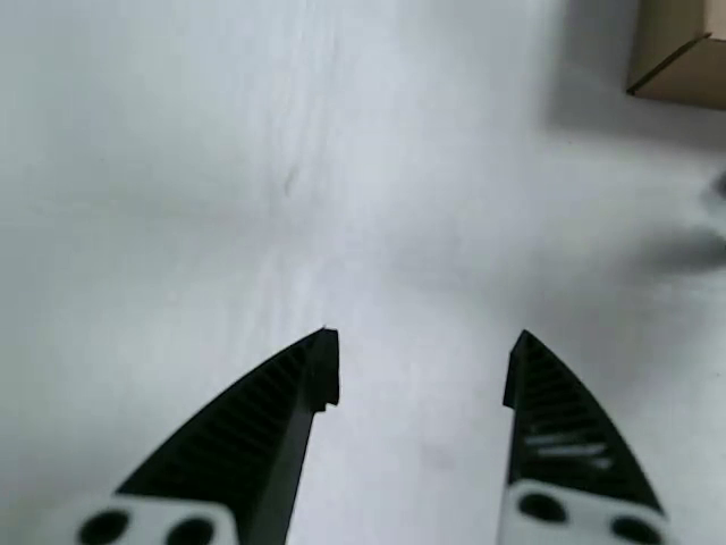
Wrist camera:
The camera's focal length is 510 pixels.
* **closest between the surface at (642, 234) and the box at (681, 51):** The box at (681, 51).
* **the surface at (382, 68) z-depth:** 22.2cm.
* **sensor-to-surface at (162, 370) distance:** 22.1cm.
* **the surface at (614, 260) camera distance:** 21.2cm.
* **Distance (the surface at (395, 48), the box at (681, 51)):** 10.8cm.
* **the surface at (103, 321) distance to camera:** 22.4cm.
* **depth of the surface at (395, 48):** 22.3cm.
